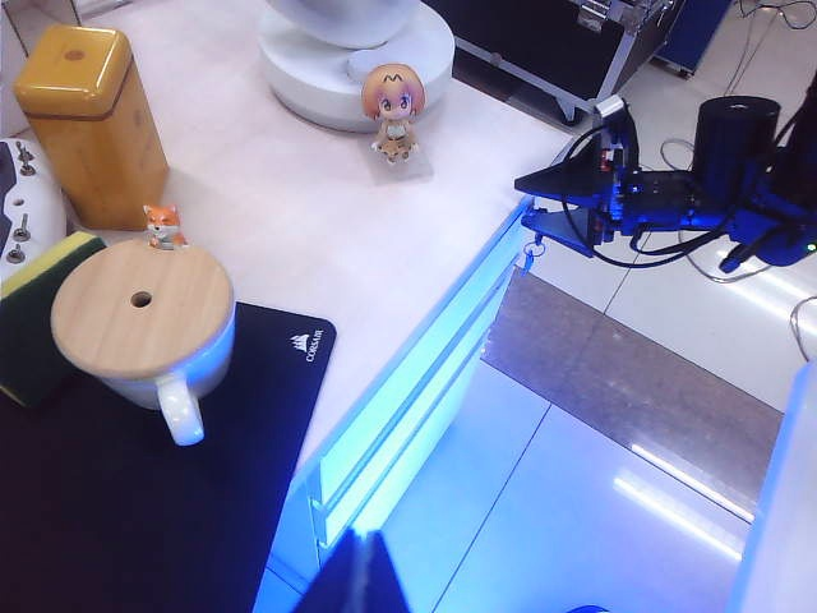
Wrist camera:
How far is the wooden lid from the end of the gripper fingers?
12.5 in
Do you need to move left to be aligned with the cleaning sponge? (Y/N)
Y
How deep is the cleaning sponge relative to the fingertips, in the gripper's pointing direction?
10.1 in
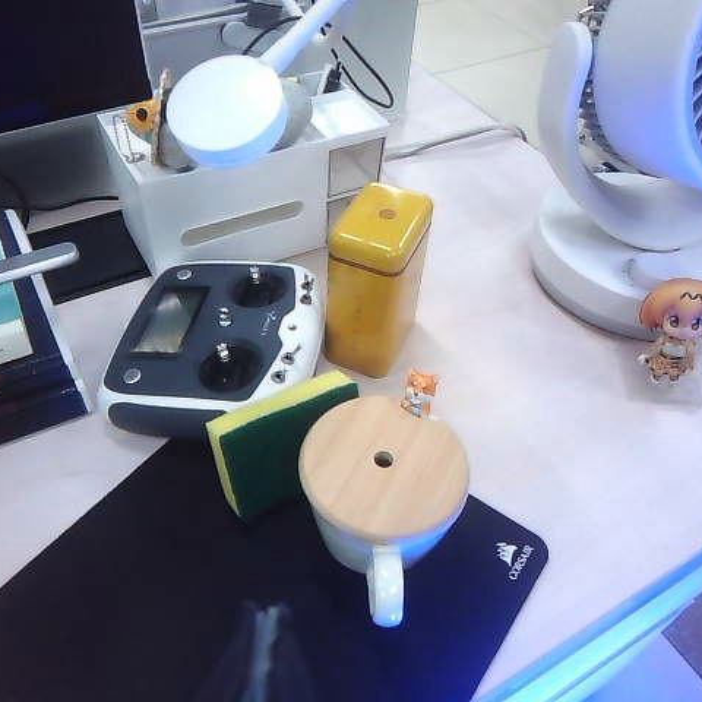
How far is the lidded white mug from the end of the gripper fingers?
12.1 in
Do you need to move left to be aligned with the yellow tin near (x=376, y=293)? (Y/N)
N
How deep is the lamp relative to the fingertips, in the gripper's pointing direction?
12.5 in
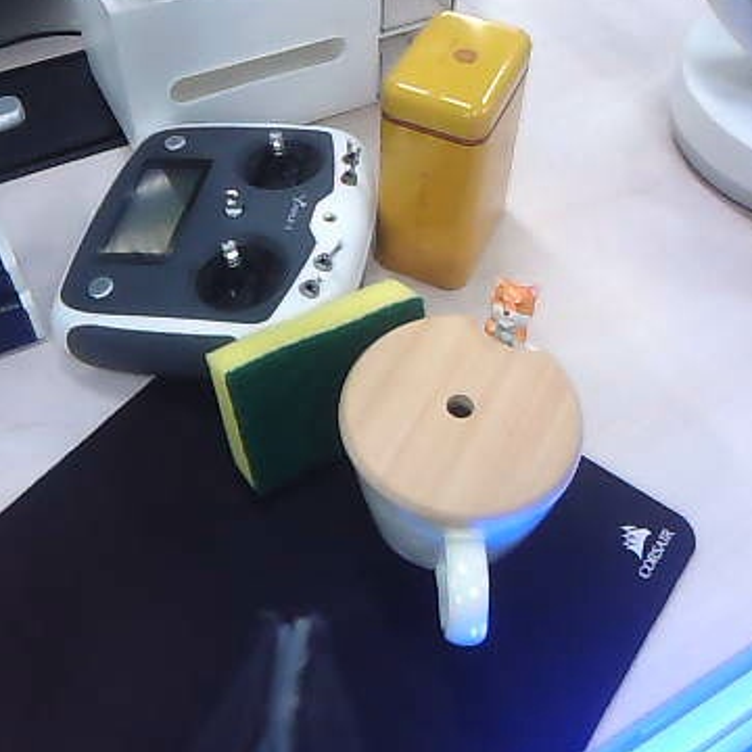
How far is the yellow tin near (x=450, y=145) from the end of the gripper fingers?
15.8 in
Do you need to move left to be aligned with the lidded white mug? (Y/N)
N
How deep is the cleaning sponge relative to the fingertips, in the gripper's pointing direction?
11.6 in
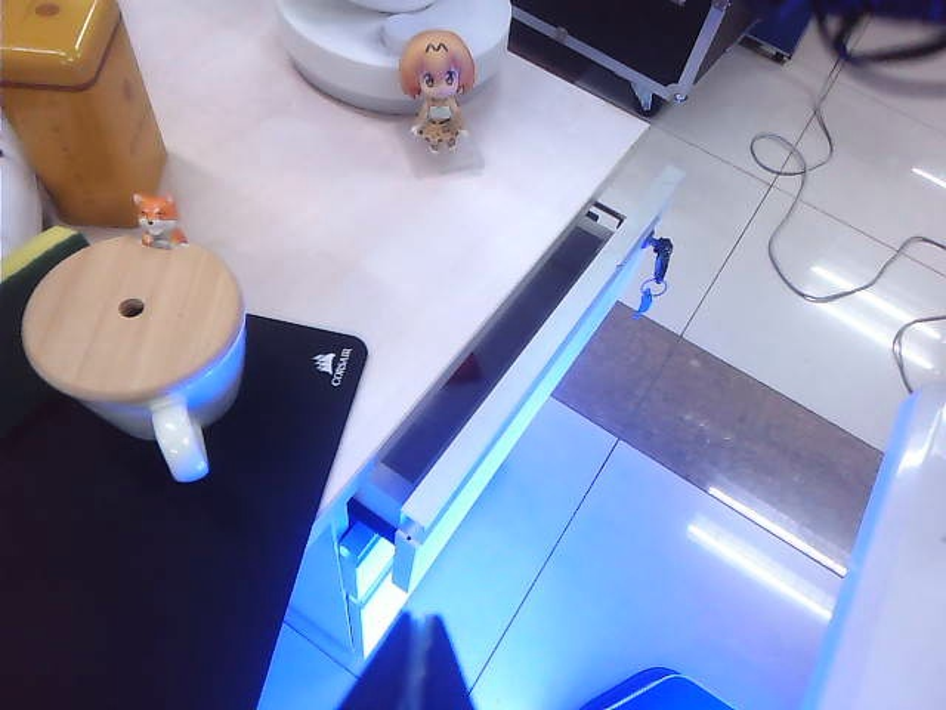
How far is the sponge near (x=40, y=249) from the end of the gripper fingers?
14.6 in
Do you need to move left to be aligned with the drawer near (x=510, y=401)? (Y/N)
N
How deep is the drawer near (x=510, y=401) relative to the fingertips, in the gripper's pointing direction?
12.2 in
